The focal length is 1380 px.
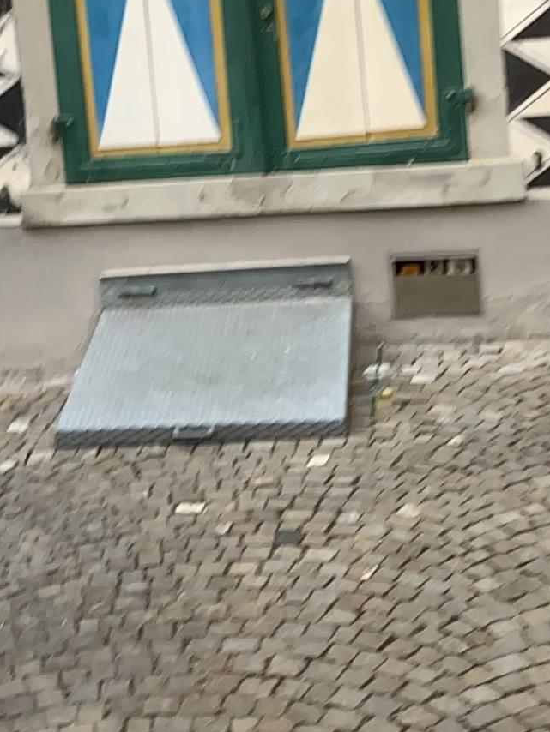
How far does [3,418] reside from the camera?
5001mm

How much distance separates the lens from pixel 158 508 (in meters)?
4.06

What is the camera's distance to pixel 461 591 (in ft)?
11.1

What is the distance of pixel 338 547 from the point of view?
12.1 ft

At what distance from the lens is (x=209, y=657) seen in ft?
10.6

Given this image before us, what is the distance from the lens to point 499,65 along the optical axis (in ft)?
16.2
